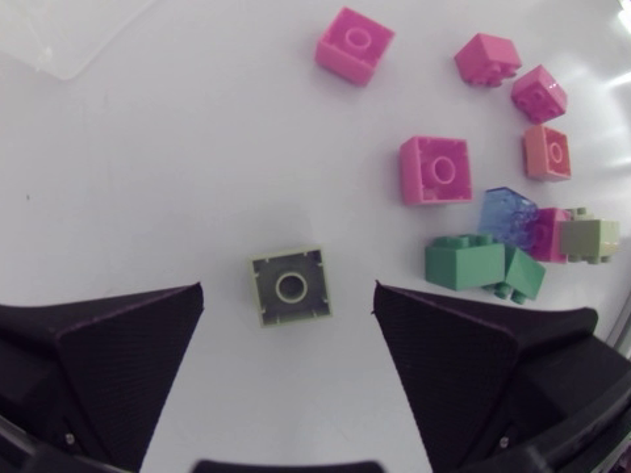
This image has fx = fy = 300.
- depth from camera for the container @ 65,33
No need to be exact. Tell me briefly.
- The camera is separated from the container @ 65,33 by 0.12 metres.
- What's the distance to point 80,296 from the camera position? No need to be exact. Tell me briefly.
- The distance between the lens and point 80,296 is 0.13 metres.
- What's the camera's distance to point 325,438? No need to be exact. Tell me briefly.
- Point 325,438 appears at a camera distance of 0.15 metres.
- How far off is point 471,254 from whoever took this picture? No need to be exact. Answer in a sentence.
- From the viewpoint of this photo, point 471,254 is 0.12 metres away.
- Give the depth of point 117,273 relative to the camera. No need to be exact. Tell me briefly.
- Point 117,273 is at a depth of 0.14 metres.
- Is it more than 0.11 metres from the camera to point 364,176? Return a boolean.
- True
